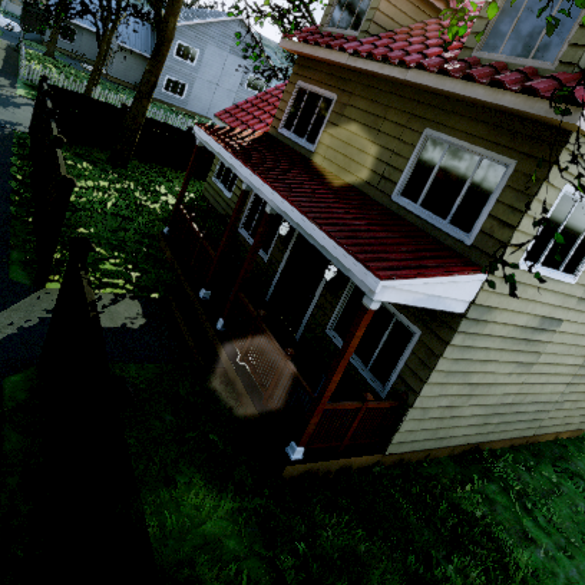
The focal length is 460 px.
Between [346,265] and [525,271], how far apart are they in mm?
3059

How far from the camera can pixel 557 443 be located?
1168 centimetres

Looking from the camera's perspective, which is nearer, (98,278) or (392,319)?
(392,319)

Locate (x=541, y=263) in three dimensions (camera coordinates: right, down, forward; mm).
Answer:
(4030, -491, 7269)

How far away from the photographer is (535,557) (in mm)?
7726

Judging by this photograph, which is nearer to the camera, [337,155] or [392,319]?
[392,319]

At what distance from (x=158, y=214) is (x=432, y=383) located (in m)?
10.2

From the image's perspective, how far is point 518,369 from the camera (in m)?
8.72

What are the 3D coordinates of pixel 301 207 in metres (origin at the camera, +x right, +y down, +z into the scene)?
(0.17, -1.42, 7.42)

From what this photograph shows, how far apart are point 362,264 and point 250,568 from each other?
383 cm

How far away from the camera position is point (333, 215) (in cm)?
738

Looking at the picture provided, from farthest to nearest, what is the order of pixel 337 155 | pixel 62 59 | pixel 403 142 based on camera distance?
pixel 62 59 → pixel 337 155 → pixel 403 142

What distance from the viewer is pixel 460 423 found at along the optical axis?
8.74m

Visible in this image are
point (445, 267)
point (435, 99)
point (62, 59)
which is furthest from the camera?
point (62, 59)

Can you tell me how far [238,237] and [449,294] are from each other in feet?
25.4

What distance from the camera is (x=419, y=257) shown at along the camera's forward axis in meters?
6.52

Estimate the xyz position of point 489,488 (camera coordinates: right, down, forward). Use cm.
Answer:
(372, 363, 888)

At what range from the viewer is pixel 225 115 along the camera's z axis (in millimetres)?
16112

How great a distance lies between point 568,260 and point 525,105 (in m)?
3.04

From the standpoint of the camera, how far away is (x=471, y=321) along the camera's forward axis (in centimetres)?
710

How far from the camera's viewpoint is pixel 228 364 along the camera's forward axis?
337 inches

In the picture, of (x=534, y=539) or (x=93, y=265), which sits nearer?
(x=534, y=539)

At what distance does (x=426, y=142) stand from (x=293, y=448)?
5558 mm
